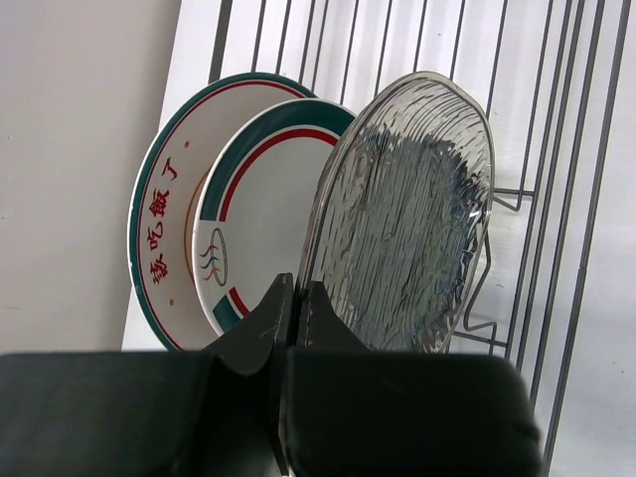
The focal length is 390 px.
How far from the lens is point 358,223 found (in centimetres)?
16.6

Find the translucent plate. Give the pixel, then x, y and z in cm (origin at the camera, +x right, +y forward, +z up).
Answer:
(417,209), at (5.1, 19.8, 1.7)

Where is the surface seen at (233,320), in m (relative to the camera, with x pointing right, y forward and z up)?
(-0.050, 0.232, -0.047)

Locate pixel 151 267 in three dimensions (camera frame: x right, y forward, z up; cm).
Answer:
(-8.7, 20.3, -1.3)

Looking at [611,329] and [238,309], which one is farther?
[611,329]

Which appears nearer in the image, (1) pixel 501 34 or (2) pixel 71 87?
(1) pixel 501 34

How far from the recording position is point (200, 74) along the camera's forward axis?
17.31 inches

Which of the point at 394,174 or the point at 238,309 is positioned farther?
the point at 238,309

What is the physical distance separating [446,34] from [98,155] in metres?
0.373

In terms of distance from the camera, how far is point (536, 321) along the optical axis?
0.287 m

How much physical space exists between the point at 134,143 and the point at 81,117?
0.067 metres

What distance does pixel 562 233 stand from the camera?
283 mm

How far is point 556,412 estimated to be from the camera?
0.914 ft

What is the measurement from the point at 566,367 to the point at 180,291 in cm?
27.0

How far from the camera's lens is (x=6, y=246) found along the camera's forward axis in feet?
1.195

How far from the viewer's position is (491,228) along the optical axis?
0.304 meters

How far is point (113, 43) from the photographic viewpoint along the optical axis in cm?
41.9

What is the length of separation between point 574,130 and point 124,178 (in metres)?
0.454
